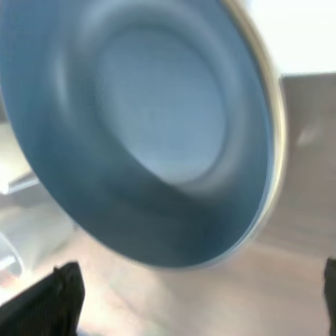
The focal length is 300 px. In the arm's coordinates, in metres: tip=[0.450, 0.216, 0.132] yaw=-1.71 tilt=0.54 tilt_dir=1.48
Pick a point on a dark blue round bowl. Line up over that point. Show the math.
Dark blue round bowl: at (134, 132)
Going straight down, the gripper lands at: (304, 142)
Offset right in the picture ~ -0.129 m
Offset up in the picture ~ -0.010 m (as if seen from straight overhead; perspective puts the point's pixel above the landing spot)
Picture right, in the arm's axes = (cos(yaw), sin(yaw)) = (cos(-1.71), sin(-1.71)) = (-0.139, -0.990)
Picture up, in the arm's axes = (-sin(yaw), cos(yaw)) = (0.990, -0.139)
Move = offset right * picture right + offset up * picture up = -0.129 * (-0.139, -0.990) + (-0.010) * (0.990, -0.139) = (0.008, 0.129) m
Goal = tip + move = (0.450, 0.216) + (0.008, 0.129) = (0.458, 0.345) m
Length of the move = sqrt(0.008**2 + 0.129**2) = 0.129 m
Already lined up (within 0.02 m)? 0.129 >= 0.02, so no
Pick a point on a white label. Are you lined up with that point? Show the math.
White label: at (302, 33)
Going straight down, the gripper lands at: (304, 142)
Offset right in the picture ~ -0.011 m
Offset up in the picture ~ 0.066 m
Picture right, in the arm's axes = (cos(yaw), sin(yaw)) = (cos(-1.71), sin(-1.71)) = (-0.139, -0.990)
Picture up, in the arm's axes = (-sin(yaw), cos(yaw)) = (0.990, -0.139)
Move = offset right * picture right + offset up * picture up = -0.011 * (-0.139, -0.990) + 0.066 * (0.990, -0.139) = (0.067, 0.002) m
Goal = tip + move = (0.450, 0.216) + (0.067, 0.002) = (0.517, 0.218) m
Length of the move = sqrt(0.067**2 + 0.002**2) = 0.067 m
Lined up (within 0.02 m)? 0.067 >= 0.02, so no
